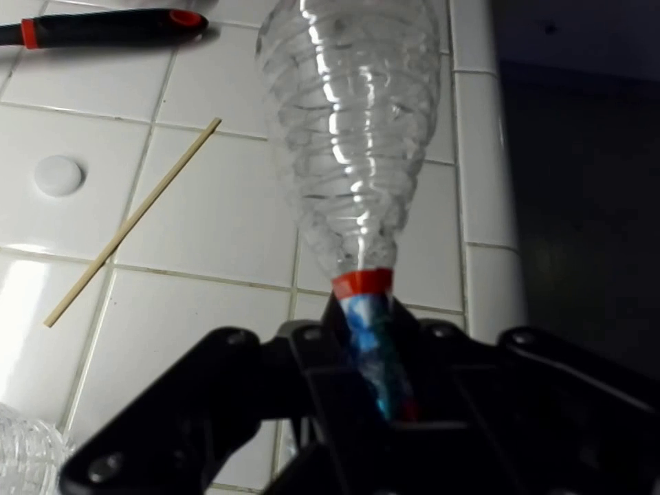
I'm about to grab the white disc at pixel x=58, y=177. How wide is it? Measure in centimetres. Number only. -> 3.2
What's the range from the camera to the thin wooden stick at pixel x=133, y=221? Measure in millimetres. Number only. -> 329
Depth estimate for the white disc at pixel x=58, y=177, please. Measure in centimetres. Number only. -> 34.3
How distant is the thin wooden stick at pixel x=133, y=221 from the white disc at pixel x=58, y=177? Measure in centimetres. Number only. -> 6.4
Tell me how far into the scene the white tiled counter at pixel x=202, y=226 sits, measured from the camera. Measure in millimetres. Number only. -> 330
